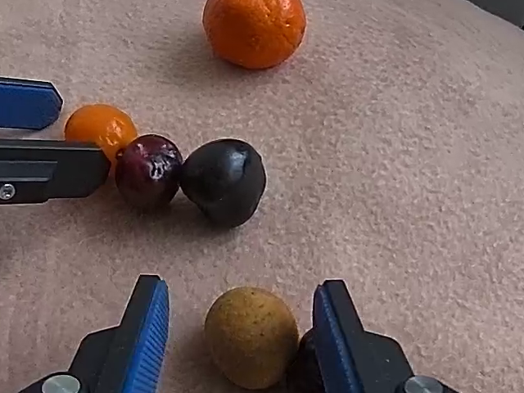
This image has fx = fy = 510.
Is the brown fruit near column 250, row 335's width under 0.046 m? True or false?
true
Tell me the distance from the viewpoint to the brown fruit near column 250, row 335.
That's 4.8 in.
